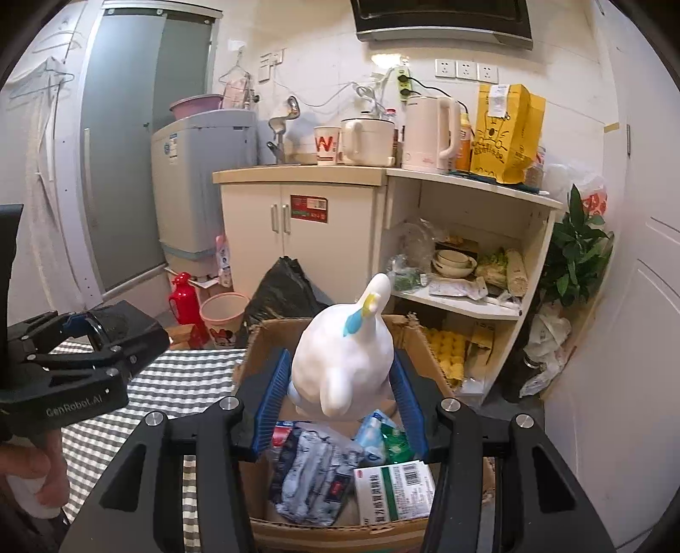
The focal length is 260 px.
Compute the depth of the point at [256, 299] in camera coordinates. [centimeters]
92.3 cm
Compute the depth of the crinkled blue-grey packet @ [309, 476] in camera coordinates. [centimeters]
23.1 cm
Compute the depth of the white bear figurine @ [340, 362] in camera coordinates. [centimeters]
9.6 cm
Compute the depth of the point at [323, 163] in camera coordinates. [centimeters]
76.5 cm
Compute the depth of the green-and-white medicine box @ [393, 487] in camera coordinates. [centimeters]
19.6 cm
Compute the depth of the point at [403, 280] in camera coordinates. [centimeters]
76.5 cm
